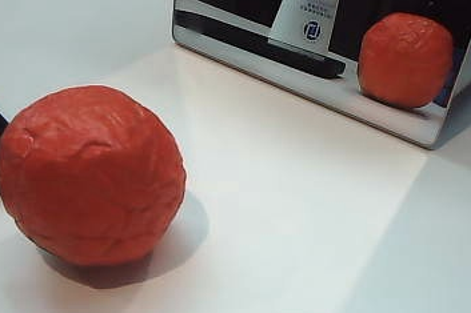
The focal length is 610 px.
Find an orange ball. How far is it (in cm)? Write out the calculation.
Location: (90, 164)
Endpoints: (10, 122), (167, 226)
Span in the image = sqrt((167 - 10)^2 + (226 - 122)^2) = 188 px
True span: about 7.1 cm
Depth = focal length * true span / span in the image = 610 * 7.1 / 188 = 23.0 cm
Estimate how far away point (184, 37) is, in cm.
40.5
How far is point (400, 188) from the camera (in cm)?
31.0
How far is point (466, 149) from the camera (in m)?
0.33
